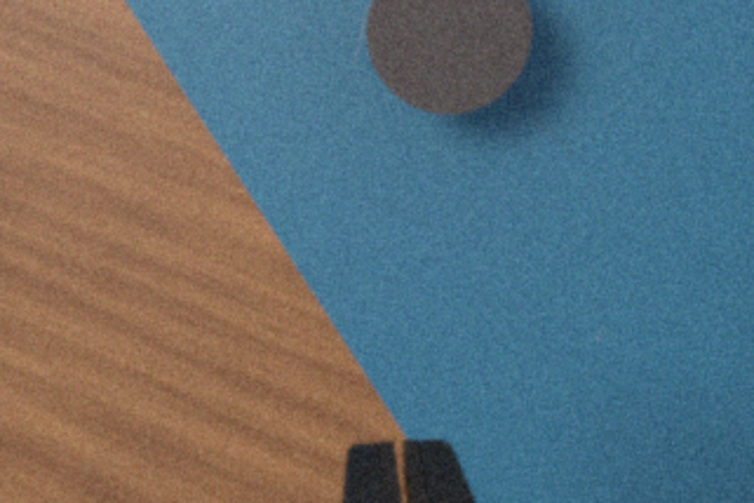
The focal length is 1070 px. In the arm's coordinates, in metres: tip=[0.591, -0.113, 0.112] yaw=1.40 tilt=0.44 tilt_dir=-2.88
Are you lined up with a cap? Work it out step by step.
Cap: pixel (449, 31)
Where the gripper would land: (439, 285)
Offset right in the picture ≈ 0.005 m
Offset up in the picture ≈ 0.044 m
Picture right, in the arm's axes = (cos(yaw), sin(yaw)) = (cos(1.40), sin(1.40)) = (0.170, 0.985)
Picture up, in the arm's axes = (-sin(yaw), cos(yaw)) = (-0.985, 0.170)
Move = offset right × picture right + offset up × picture up = 0.005 × (0.170, 0.985) + 0.044 × (-0.985, 0.170) = (-0.042, 0.012) m
Goal = tip + move = (0.591, -0.113) + (-0.042, 0.012) = (0.549, -0.101) m
Length of the move = √((-0.042)² + 0.012²) = 0.044 m
Lined up (within 0.02 m)? 0.044 ≥ 0.02, so no
